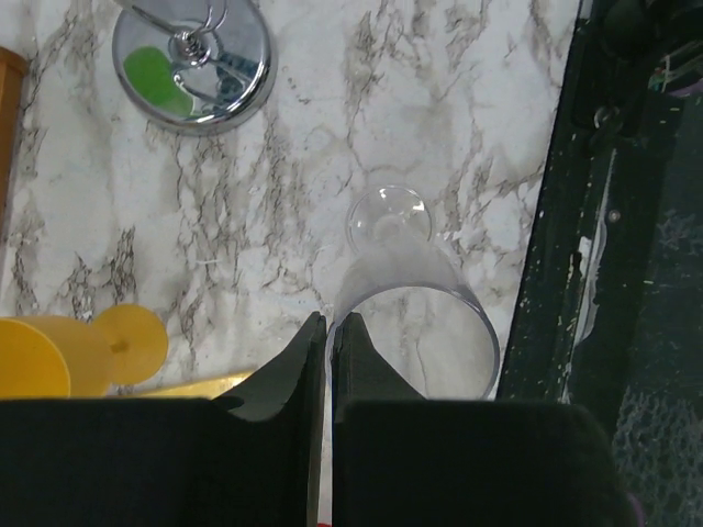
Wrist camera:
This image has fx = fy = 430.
**Give the depth of the spot at pixel <44, 184> relative to the camera.**
15.6 inches.

**What's the distance from my viewpoint to the spot at pixel <193, 203>?**
16.0 inches.

**Estimate how far from the lens the spot at pixel <54, 224> is.**
15.6 inches.

**Let me know whether the spot at pixel <393, 198> is farther from the camera than 9.1 inches.**
Yes.

